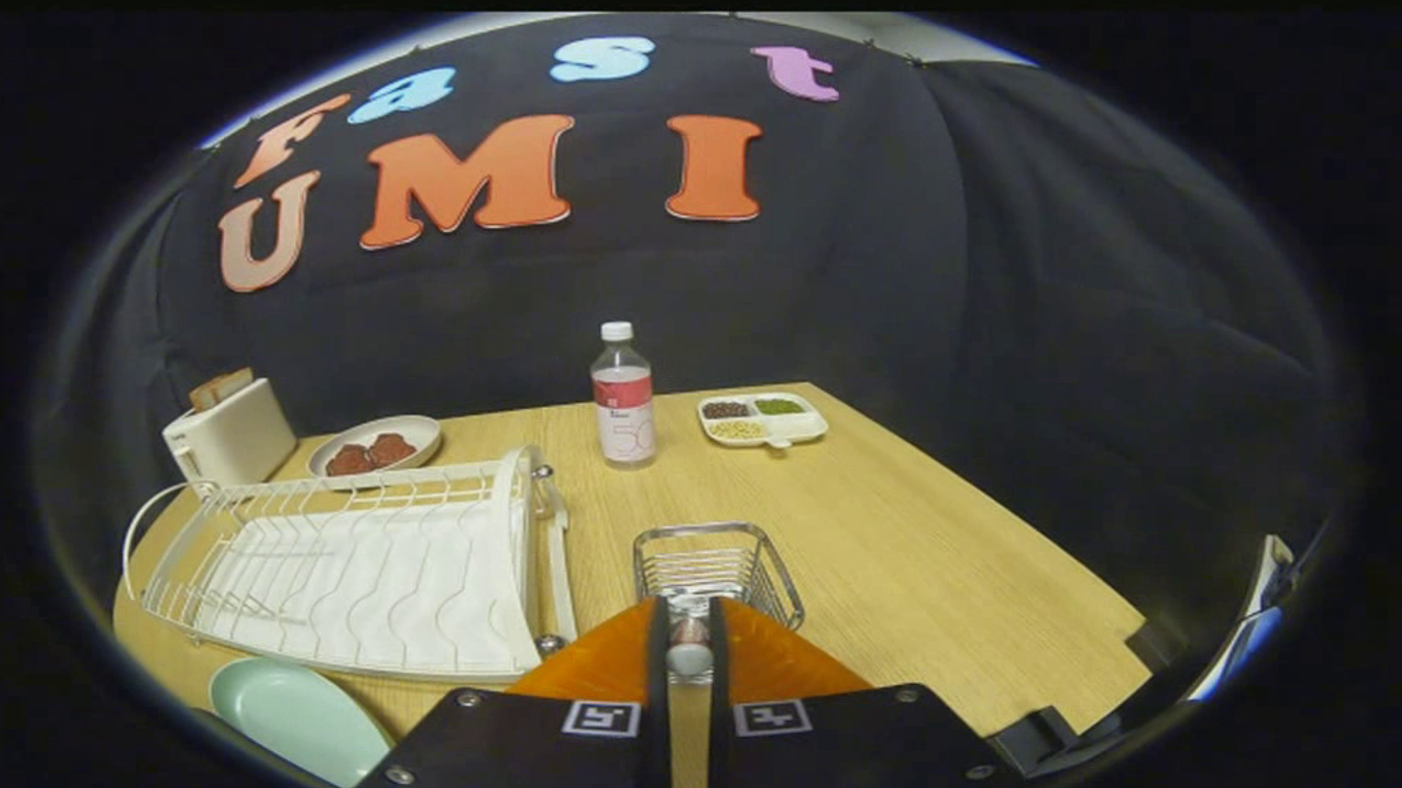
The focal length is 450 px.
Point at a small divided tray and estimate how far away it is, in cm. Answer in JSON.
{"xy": [761, 419], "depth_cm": 55.7}
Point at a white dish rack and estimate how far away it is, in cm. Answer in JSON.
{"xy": [361, 564], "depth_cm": 32.4}
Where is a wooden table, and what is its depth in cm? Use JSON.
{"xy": [926, 541], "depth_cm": 35.8}
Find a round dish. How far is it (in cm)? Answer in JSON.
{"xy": [378, 445], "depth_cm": 52.9}
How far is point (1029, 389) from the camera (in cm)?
63.6
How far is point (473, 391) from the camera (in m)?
0.683
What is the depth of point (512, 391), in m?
0.698
